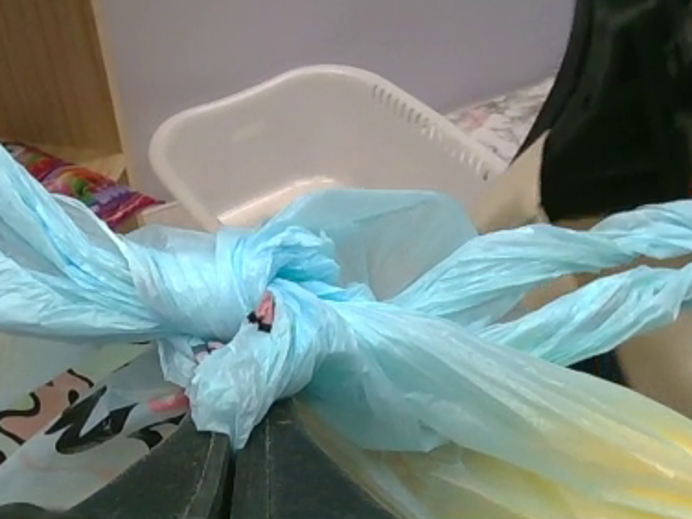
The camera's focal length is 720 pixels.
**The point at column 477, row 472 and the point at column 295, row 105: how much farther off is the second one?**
about 708 mm

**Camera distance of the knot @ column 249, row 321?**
about 126 mm

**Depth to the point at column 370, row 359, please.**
about 135 mm

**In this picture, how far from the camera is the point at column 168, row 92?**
about 784 mm

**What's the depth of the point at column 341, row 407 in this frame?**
about 139 mm

